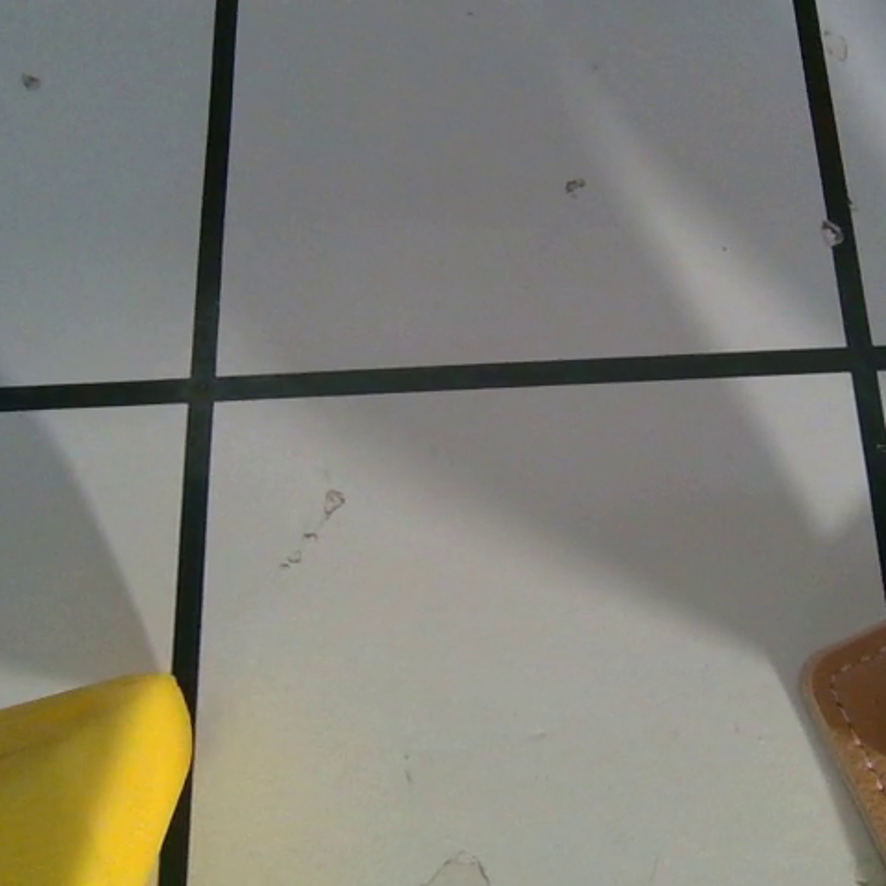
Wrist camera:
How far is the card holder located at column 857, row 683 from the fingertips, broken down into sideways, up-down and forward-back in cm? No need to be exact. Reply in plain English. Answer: For the jaws to reach the card holder located at column 857, row 683, they need to travel 4 cm to the right, 0 cm up and 0 cm forward.
